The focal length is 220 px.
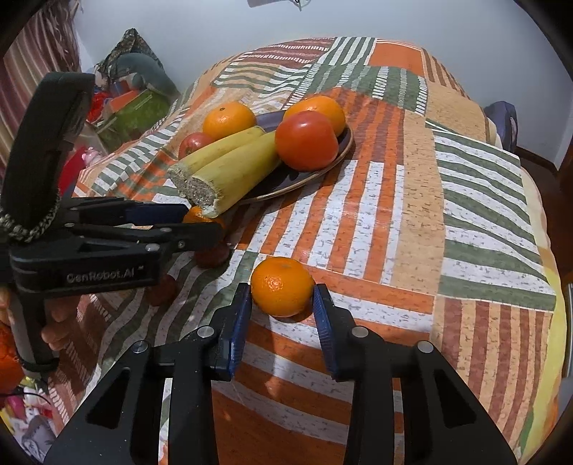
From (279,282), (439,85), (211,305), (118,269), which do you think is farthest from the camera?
(439,85)

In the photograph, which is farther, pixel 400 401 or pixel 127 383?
pixel 400 401

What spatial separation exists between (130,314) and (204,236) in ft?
0.33

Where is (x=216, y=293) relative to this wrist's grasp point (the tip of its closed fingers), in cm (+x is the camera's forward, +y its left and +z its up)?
(1.2, 4.4, -0.1)

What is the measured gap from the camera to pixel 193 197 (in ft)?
0.46

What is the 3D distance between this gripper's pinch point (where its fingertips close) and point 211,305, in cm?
4.7

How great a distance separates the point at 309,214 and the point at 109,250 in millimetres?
129

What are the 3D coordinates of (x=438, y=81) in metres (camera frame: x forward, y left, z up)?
(0.255, -0.299, 0.295)

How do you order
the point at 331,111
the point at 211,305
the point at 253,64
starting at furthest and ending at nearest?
the point at 253,64
the point at 331,111
the point at 211,305

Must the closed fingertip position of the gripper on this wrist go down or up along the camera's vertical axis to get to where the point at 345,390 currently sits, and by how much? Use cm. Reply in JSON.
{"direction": "down", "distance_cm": 4.2}

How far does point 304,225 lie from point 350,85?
26.1 centimetres

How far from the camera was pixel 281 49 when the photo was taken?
15.20 inches

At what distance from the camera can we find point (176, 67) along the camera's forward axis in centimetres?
104.5

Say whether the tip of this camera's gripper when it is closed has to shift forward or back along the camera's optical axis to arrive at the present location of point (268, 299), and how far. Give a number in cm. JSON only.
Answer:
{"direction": "back", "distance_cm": 2.2}

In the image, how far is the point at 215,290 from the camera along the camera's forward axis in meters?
0.14

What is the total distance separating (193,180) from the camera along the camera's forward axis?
0.13m

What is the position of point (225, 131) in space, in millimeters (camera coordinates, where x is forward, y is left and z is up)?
(217, 60, 116)

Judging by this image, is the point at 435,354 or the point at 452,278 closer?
the point at 435,354

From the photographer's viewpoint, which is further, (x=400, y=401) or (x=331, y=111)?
(x=331, y=111)

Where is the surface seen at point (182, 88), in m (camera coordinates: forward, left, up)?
(1.196, 0.690, 1.054)

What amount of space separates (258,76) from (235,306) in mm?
437

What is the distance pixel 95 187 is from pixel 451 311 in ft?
1.65

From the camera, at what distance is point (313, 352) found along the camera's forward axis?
0.11 m

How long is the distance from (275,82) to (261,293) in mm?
406

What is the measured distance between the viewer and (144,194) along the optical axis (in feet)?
0.85

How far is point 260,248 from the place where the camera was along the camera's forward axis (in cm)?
15.6

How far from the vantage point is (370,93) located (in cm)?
25.9
